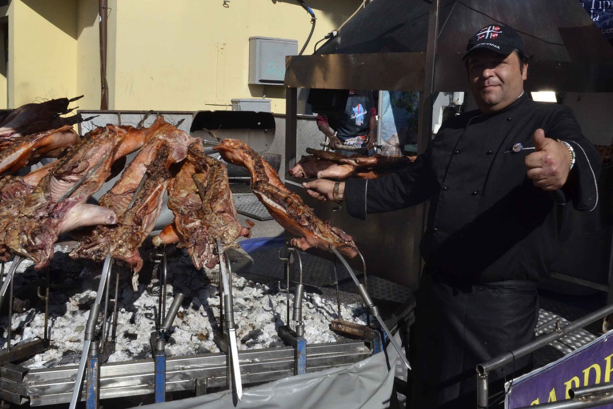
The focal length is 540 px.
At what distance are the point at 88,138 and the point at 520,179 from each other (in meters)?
2.44

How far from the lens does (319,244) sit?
3090 millimetres

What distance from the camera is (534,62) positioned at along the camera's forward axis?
3.61 meters

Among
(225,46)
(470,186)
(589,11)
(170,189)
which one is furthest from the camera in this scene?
(225,46)

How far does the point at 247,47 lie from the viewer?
9.54 m

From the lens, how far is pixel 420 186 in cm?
323

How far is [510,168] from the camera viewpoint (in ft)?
8.83

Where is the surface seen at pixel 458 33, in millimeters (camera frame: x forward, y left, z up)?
(3369, -951, 1063)

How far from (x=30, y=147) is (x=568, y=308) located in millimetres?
4743

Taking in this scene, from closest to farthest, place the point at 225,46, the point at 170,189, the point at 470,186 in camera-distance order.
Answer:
the point at 470,186 < the point at 170,189 < the point at 225,46

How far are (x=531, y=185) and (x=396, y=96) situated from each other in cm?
671

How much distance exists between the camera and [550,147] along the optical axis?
6.91 feet

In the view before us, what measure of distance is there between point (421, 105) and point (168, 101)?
6327mm

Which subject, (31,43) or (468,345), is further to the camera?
(31,43)

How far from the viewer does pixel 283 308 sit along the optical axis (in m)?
3.62

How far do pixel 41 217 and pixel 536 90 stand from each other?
3150 millimetres

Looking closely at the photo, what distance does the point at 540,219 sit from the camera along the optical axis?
8.72 ft

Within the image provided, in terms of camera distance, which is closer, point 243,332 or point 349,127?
point 243,332

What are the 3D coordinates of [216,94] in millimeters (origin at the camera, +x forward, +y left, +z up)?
(9354, 1543, 1892)

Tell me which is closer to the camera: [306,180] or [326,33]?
[306,180]

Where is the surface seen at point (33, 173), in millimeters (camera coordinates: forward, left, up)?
(3258, 1618, 185)

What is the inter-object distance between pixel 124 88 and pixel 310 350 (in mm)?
6493

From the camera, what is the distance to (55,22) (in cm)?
866
